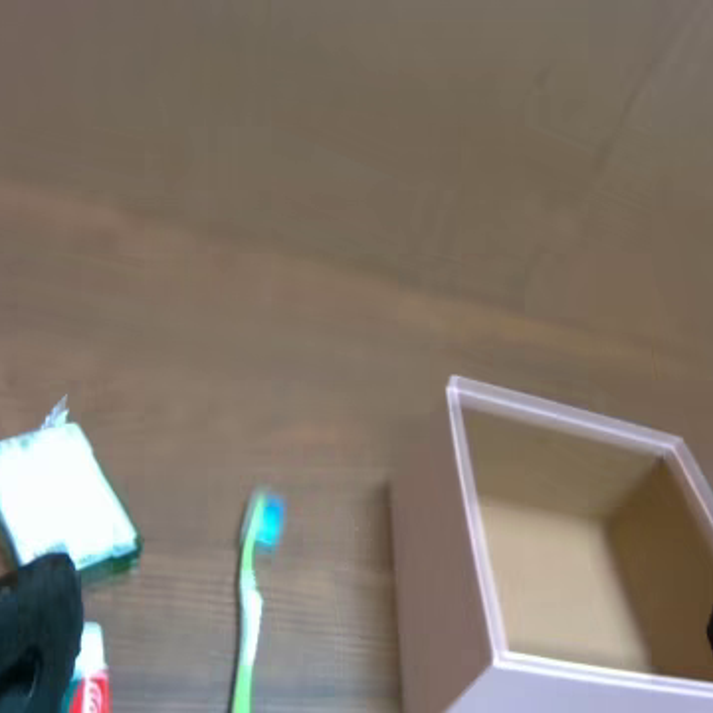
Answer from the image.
Stitching this image onto the right end of a panorama, would the toothpaste tube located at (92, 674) sit nearer the stitch line than the far edge? -> yes
With a dark bar growing down from the image's top, would the toothpaste tube stay uncovered longer than the green packet located at (44, 488)? -> yes
If the gripper moved sideways into the toothpaste tube, which side of the gripper, left or right, would lead into the contact, as the camera sees it? -> left
